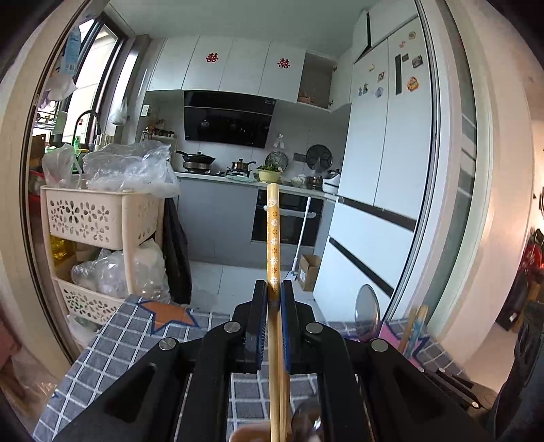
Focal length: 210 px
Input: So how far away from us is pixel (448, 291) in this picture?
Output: 457 millimeters
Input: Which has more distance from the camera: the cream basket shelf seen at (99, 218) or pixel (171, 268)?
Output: Pixel (171, 268)
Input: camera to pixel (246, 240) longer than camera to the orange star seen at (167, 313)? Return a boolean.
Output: True
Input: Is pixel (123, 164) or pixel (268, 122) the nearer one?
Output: Pixel (123, 164)
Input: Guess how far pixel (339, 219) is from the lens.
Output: 1303 millimeters
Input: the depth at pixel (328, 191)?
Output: 1831 millimeters
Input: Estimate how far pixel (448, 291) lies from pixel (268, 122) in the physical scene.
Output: 1996 millimeters
